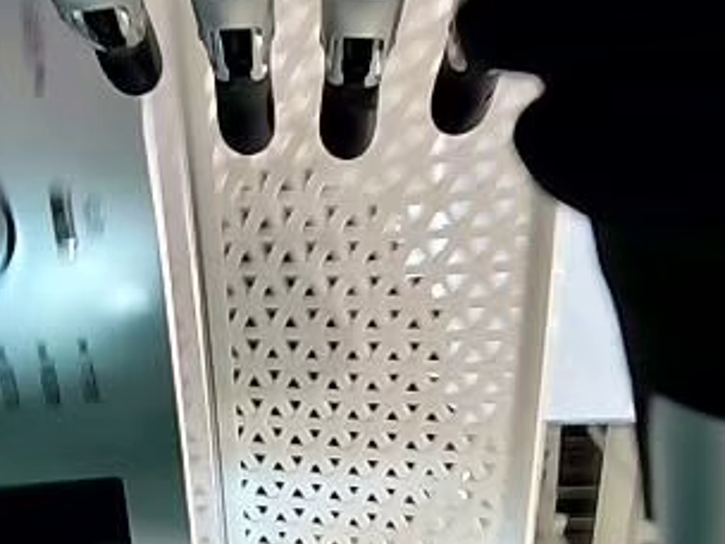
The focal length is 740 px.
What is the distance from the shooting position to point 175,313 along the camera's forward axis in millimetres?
295

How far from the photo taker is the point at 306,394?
0.339 m

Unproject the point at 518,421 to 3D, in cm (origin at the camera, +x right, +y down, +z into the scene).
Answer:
(7.2, 6.9, 34.7)

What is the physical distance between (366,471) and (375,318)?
3.12 inches

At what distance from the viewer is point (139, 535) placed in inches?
11.34

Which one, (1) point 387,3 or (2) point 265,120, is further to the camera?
(2) point 265,120

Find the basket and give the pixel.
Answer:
(356,371)

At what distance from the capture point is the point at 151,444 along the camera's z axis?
10.86 inches

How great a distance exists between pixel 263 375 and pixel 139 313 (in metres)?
0.088

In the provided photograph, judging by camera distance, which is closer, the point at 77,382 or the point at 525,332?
the point at 77,382

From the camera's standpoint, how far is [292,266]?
1.039 feet

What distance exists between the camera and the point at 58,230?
246 mm

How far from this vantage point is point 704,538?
0.292 ft

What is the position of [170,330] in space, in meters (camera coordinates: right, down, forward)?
(-0.069, 0.021, 0.265)

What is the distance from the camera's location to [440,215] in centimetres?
31.4

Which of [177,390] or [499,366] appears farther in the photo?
[499,366]

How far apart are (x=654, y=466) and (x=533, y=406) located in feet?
0.847

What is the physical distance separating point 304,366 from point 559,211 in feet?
0.420
